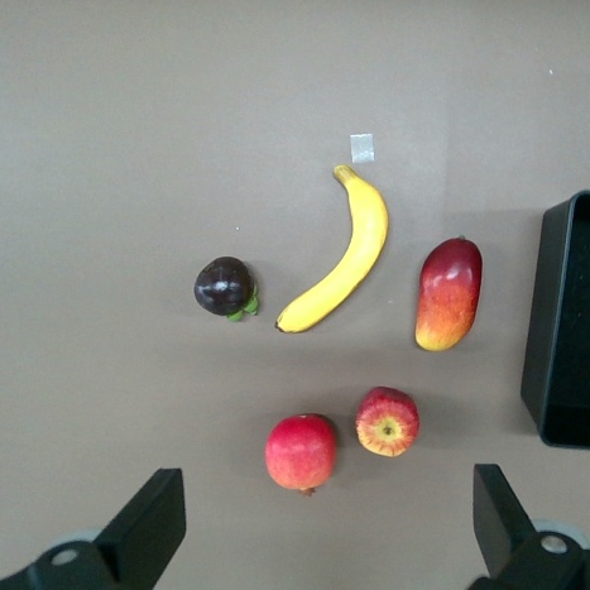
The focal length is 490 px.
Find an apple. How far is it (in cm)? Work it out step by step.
Pixel: (387, 421)
Endpoints: (379, 455), (396, 389)
Size in pixels = √((396 - 379)² + (455 - 389)²) = 68 px
Physical size ≈ 7.0 cm
Distance from the camera = focal length × physical size / size in pixels = 490 × 7.0 / 68 = 50.4 cm
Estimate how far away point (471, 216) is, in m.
0.537
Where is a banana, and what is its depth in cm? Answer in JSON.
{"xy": [360, 254], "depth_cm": 51.1}
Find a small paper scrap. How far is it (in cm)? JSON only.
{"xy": [361, 147], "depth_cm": 53.0}
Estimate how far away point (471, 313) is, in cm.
50.5
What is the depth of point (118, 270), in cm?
55.3
